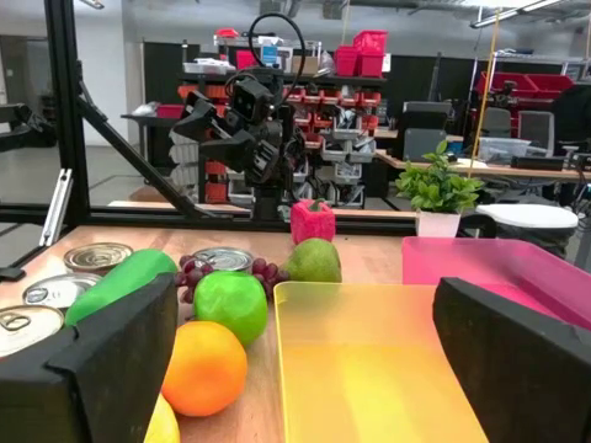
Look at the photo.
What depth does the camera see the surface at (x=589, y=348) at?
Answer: 0.07 m
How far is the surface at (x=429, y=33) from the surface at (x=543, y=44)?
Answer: 1.44 m
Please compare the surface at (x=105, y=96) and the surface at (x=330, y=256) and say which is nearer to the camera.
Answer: the surface at (x=330, y=256)
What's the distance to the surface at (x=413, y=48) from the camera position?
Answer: 5.11 m
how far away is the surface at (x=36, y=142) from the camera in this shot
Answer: 0.88 m
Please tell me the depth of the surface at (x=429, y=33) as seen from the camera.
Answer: 5.08 m
